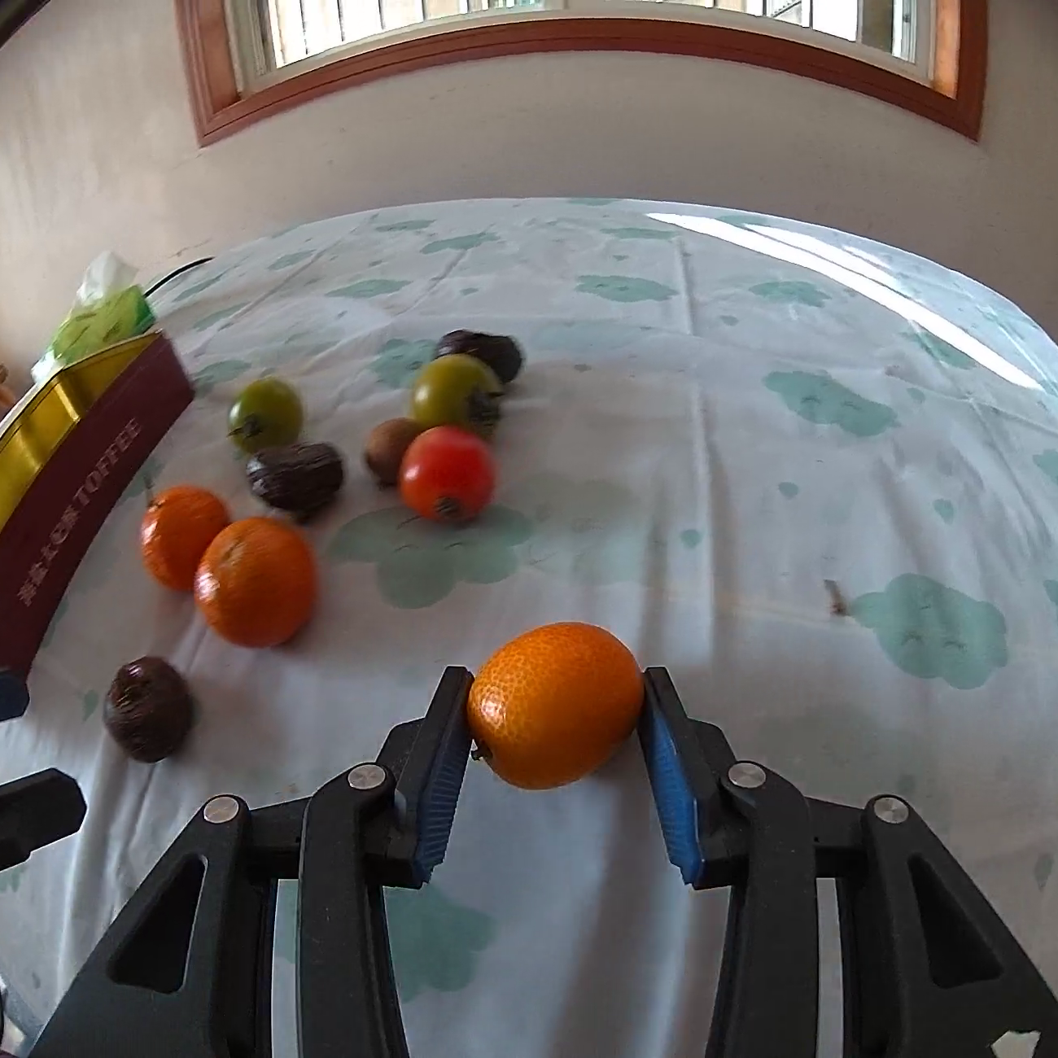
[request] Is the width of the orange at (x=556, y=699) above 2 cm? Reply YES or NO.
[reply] YES
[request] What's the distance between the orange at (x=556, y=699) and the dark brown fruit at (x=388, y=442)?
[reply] 11.8 cm
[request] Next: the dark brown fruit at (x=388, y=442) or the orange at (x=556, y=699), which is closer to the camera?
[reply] The orange
